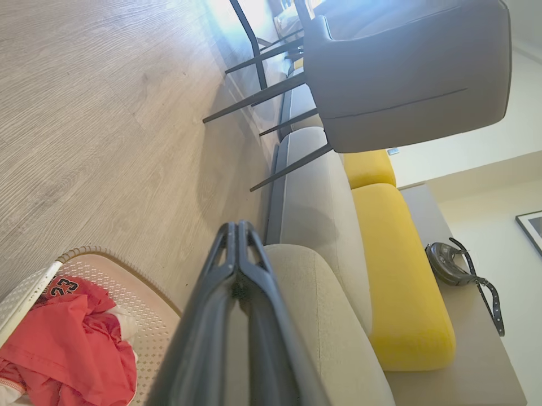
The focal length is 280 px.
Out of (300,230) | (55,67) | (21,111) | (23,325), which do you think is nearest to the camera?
(23,325)

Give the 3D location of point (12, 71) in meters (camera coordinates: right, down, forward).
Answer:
(-0.479, -0.245, 0.442)

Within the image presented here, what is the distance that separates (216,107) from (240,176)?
1.050 ft

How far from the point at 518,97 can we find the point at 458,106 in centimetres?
270.8

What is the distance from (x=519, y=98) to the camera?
2.769 meters

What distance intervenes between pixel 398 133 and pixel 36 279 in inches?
42.33

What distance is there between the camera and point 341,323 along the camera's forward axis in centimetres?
67.3

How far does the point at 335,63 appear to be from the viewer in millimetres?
917

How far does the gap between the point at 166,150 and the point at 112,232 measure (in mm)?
327

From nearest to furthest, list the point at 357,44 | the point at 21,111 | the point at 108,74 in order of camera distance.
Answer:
1. the point at 21,111
2. the point at 108,74
3. the point at 357,44

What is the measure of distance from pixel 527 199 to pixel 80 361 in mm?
3312

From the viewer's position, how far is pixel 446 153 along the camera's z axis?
272.6 centimetres

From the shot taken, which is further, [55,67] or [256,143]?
[256,143]

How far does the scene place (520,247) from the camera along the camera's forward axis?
2307 millimetres

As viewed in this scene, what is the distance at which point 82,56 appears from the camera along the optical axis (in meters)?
0.595

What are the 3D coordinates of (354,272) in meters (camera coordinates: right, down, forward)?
(0.313, 0.265, 1.097)

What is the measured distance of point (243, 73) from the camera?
5.285 feet

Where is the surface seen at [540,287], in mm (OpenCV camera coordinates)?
(1873, 593, 2028)

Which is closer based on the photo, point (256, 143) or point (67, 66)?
point (67, 66)

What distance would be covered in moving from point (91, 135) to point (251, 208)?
29.74 inches

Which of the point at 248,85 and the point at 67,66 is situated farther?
the point at 248,85

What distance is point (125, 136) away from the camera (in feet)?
2.179

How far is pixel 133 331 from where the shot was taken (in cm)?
47.8
